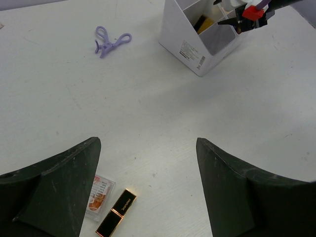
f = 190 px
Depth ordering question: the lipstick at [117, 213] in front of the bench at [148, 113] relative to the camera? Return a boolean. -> True
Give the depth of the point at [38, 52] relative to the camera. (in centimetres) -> 42.1
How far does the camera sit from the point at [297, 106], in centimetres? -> 45.3
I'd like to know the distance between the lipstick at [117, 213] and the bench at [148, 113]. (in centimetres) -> 19.0
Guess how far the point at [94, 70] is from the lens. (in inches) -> 16.6
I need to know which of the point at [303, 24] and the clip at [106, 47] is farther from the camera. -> point at [303, 24]
